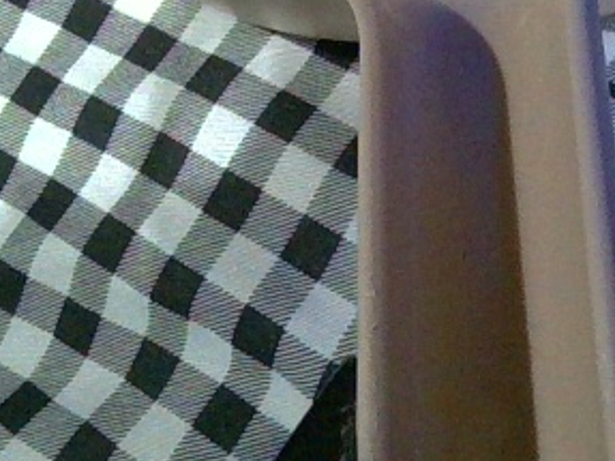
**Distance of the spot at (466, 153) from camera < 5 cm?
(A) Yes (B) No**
B

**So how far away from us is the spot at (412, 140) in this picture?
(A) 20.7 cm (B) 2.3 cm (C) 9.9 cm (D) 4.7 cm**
C

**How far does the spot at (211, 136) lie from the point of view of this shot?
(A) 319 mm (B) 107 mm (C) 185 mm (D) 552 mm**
C

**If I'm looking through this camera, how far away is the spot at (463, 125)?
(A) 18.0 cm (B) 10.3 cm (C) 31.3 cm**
B

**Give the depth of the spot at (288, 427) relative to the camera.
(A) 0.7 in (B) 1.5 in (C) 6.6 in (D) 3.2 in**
C

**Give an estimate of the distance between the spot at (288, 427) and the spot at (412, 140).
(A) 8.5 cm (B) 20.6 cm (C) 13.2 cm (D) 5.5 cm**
A

